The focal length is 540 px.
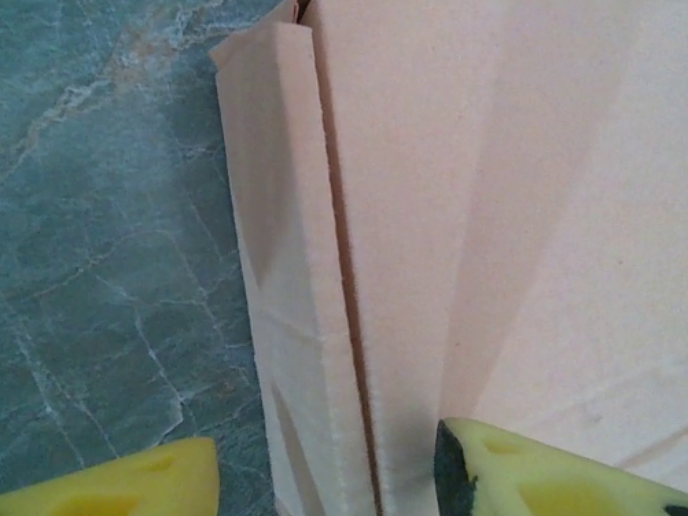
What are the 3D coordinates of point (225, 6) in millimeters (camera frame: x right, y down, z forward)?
(-26, -55, 114)

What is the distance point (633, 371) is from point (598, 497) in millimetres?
78

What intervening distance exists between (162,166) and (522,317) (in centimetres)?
8.3

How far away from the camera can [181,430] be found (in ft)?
0.384

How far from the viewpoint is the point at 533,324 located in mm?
120

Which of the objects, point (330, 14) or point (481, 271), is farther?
point (481, 271)

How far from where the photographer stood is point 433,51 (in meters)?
0.100

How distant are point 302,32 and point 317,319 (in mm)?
48

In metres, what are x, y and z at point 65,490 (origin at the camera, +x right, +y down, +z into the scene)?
(-0.036, 0.030, 0.069)

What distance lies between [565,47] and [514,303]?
0.056 meters

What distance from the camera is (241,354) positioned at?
0.123m

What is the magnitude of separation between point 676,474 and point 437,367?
8.9cm

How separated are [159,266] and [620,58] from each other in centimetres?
11.4

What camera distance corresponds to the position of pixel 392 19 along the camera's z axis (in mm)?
94

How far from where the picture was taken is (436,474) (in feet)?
0.310

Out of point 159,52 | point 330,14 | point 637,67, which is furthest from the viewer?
point 637,67

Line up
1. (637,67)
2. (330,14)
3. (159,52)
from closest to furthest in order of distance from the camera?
(330,14), (159,52), (637,67)

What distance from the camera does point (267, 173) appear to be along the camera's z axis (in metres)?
0.101

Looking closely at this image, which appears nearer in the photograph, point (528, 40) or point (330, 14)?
point (330, 14)

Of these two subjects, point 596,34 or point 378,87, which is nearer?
point 378,87

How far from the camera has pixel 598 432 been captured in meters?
0.133

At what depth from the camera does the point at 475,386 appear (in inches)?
4.38

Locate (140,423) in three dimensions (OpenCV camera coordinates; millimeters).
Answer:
(-43, 35, 113)
